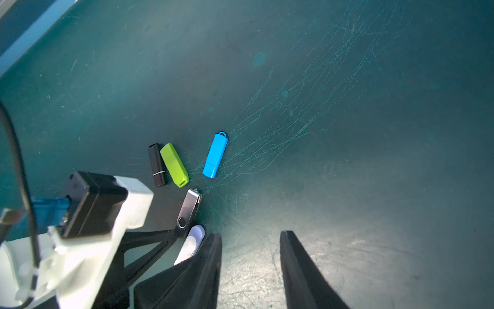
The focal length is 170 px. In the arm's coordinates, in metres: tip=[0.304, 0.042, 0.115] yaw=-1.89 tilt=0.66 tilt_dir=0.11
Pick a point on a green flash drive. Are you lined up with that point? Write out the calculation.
Green flash drive: at (170, 157)
Where the gripper would land if it went straight down: (276, 208)
Error right in the picture ≈ -0.144 m
Error up in the picture ≈ 0.056 m
Picture right, in the arm's axes = (cos(yaw), sin(yaw)) = (cos(-1.89), sin(-1.89)) = (-0.314, -0.949)
Picture up, in the arm's axes = (-sin(yaw), cos(yaw)) = (0.949, -0.314)
Move = error right * picture right + error up * picture up = -0.144 * (-0.314, -0.949) + 0.056 * (0.949, -0.314) = (0.098, 0.119) m
Goal = tip + move = (0.304, 0.042) + (0.098, 0.119) = (0.402, 0.161) m
Length of the move = sqrt(0.098^2 + 0.119^2) = 0.154 m
Lined up (within 0.02 m)? 0.154 >= 0.02, so no
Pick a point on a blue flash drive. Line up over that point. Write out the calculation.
Blue flash drive: at (220, 140)
Where the gripper would land if it went straight down: (276, 208)
Error right in the picture ≈ -0.069 m
Error up in the picture ≈ 0.074 m
Picture right, in the arm's axes = (cos(yaw), sin(yaw)) = (cos(-1.89), sin(-1.89)) = (-0.314, -0.949)
Picture up, in the arm's axes = (-sin(yaw), cos(yaw)) = (0.949, -0.314)
Move = error right * picture right + error up * picture up = -0.069 * (-0.314, -0.949) + 0.074 * (0.949, -0.314) = (0.092, 0.042) m
Goal = tip + move = (0.304, 0.042) + (0.092, 0.042) = (0.396, 0.084) m
Length of the move = sqrt(0.092^2 + 0.042^2) = 0.101 m
Already lined up (within 0.02 m)? 0.101 >= 0.02, so no
